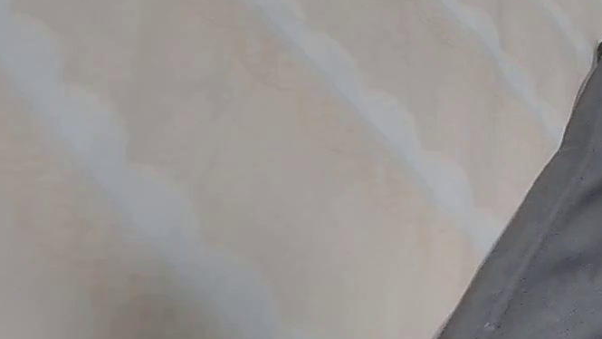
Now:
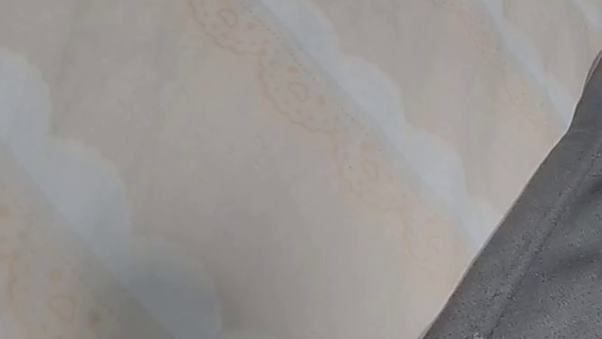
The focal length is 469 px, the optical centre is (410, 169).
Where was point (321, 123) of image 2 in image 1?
[351, 148]
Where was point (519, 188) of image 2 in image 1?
[518, 200]
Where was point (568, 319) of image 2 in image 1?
[564, 313]
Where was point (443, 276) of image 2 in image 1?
[456, 277]
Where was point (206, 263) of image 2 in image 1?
[264, 267]
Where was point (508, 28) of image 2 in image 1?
[504, 59]
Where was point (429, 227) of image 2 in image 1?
[443, 235]
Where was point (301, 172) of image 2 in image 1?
[337, 190]
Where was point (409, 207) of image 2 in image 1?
[426, 218]
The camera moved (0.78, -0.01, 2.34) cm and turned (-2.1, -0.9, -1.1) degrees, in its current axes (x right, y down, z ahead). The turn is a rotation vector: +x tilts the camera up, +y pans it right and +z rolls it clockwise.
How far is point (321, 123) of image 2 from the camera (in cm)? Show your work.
Same point in image 1: (351, 148)
Lens distortion: small
With the camera's turn undone = (351, 148) rotated by (2.1, 0.9, 1.1) degrees = (359, 130)
Parallax in x = 359 - 321 = 38 px
Pixels from centre = 359 - 410 = -51 px
Depth = (focal length × move right - pixels from centre × move ahead) / parallax = (469 × 0.78 - (-51) × 2.34) / 38 = (365.82 - (-119.34)) / 38 = 485.16 / 38 = 12.8 cm
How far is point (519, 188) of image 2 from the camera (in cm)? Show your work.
Same point in image 1: (518, 200)
Lens distortion: small
With the camera's turn undone = (518, 200) rotated by (2.1, 0.9, 1.1) degrees = (525, 185)
Parallax in x = 525 - 519 = 6 px, too small to triangulate
Estimated depth ≈ 16.1 cm
